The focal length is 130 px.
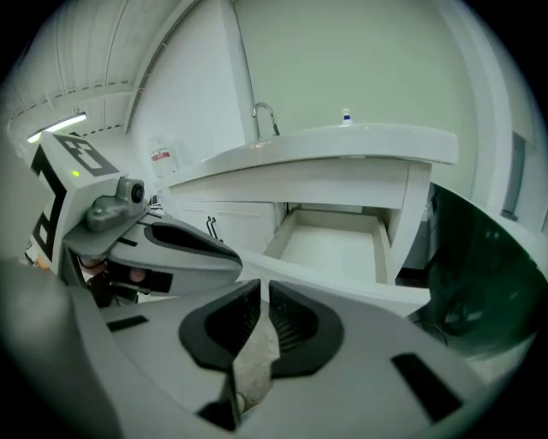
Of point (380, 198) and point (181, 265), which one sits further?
point (380, 198)

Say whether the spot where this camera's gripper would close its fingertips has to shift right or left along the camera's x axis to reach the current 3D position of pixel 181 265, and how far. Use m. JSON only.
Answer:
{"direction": "left", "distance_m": 0.055}

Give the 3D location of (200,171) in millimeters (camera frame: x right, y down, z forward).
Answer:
(-205, -140, 339)

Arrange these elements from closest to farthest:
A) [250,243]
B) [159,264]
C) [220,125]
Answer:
1. [159,264]
2. [250,243]
3. [220,125]

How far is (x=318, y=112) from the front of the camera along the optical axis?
1.985 ft

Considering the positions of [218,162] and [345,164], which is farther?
[218,162]

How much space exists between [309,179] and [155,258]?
0.255 metres

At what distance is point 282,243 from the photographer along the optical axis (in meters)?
0.343

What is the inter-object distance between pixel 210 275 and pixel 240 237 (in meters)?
0.358

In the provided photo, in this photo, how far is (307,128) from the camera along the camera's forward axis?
26.77 inches

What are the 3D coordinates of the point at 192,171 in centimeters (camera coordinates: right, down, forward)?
(-25.1, -15.2, 36.1)

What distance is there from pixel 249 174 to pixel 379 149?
26.4cm

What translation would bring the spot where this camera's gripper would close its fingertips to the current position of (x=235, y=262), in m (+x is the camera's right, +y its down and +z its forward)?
(-0.026, -0.012, 0.007)

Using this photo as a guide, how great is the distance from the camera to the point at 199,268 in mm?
85

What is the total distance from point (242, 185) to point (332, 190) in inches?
8.61

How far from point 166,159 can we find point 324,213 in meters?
1.646

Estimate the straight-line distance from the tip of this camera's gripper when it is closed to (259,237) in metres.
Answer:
0.285

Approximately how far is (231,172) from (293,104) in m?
0.717

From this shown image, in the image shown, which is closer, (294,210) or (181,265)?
(181,265)

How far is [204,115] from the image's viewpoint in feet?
2.627

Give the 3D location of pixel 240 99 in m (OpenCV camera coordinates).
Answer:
(-0.200, -0.782, 0.657)

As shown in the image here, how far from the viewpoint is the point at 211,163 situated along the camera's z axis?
30.5 centimetres

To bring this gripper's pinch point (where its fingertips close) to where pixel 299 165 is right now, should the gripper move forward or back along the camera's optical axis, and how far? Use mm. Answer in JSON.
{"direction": "forward", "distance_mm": 131}

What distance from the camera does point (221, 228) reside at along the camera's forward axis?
0.475 meters

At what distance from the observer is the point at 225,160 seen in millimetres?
280

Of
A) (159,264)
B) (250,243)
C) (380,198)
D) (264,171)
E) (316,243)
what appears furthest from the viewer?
(250,243)

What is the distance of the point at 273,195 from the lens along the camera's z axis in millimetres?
300
